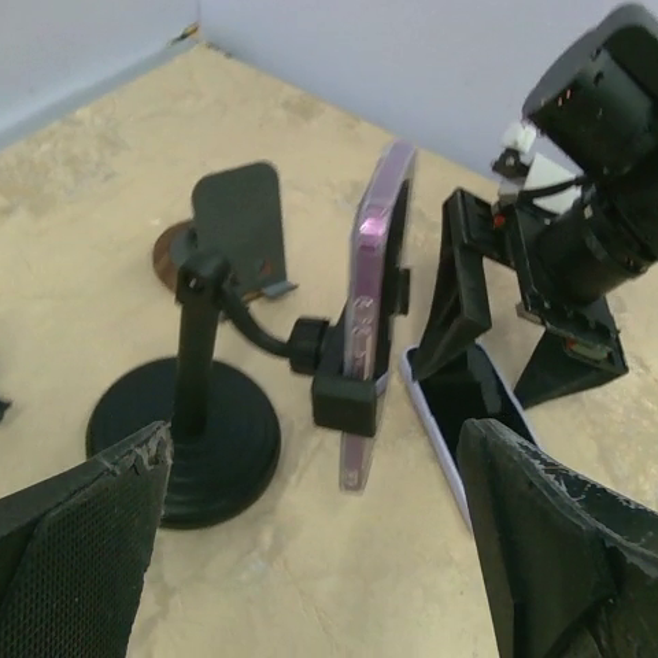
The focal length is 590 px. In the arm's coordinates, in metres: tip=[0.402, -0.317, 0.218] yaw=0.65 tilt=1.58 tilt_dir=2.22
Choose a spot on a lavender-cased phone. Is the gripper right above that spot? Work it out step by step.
Lavender-cased phone: at (380, 225)
Spot straight below the gripper: (246, 654)
Offset right in the picture ≈ 0.011 m
Offset up in the picture ≈ 0.067 m
Picture right, in the arm's axes = (cos(yaw), sin(yaw)) = (cos(0.65), sin(0.65)) = (0.796, 0.605)
Picture up, in the arm's axes = (-sin(yaw), cos(yaw)) = (-0.605, 0.796)
Move = offset right · picture right + offset up · picture up = 0.011 · (0.796, 0.605) + 0.067 · (-0.605, 0.796) = (-0.032, 0.060) m
New position = tip + move = (0.402, -0.317) + (-0.032, 0.060) = (0.370, -0.257) m
Length of the move = √((-0.032)² + 0.060²) = 0.068 m
Lined up (within 0.02 m)? 0.068 ≥ 0.02, so no
